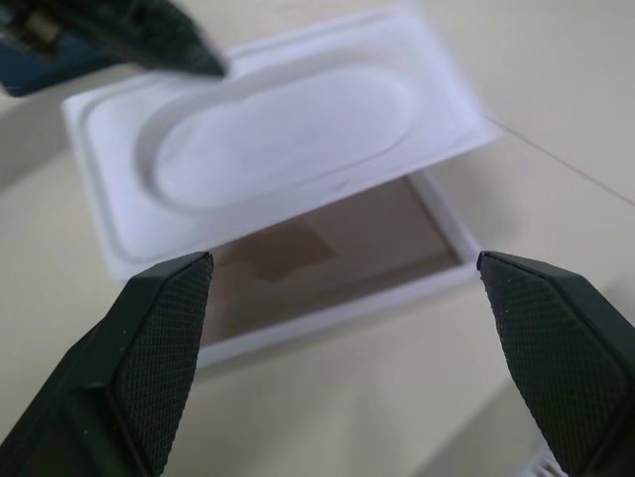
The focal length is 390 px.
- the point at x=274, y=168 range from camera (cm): 17.0
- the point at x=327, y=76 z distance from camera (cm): 18.8
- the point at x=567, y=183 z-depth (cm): 24.7
